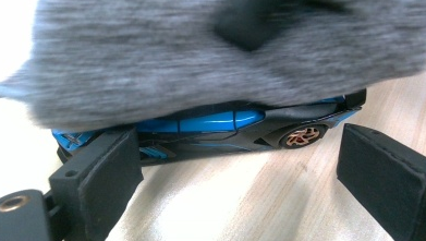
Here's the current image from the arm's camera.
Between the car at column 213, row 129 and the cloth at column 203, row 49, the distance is 3.6 cm.
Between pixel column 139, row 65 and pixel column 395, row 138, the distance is 14.6 cm.
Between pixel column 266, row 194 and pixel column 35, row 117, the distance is 9.9 cm.
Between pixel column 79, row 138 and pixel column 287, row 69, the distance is 7.9 cm.
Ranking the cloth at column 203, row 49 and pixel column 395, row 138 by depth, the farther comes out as pixel column 395, row 138.
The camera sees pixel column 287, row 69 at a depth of 9.0 cm.
